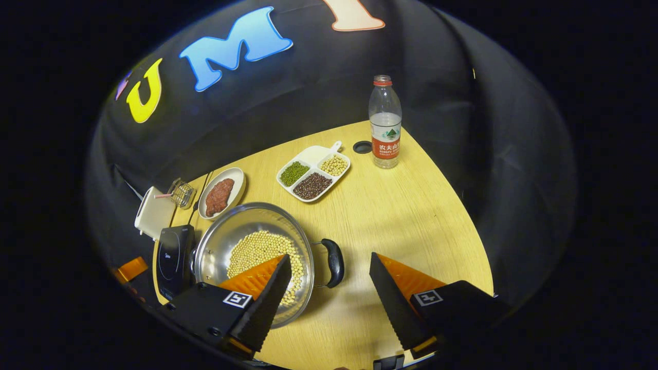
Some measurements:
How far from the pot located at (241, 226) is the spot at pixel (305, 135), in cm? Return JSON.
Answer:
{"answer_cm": 39}
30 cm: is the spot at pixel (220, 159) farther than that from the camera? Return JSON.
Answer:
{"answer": true}
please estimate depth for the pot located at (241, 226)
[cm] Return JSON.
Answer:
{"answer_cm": 31}
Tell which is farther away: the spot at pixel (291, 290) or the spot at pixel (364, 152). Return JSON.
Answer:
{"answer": "spot at pixel (364, 152)"}
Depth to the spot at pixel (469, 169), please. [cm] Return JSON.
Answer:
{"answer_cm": 52}
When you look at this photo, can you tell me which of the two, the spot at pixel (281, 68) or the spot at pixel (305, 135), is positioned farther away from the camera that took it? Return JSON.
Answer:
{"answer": "spot at pixel (305, 135)"}
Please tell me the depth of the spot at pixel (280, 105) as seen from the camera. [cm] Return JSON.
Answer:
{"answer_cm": 44}
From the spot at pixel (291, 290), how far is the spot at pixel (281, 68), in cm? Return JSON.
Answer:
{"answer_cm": 62}
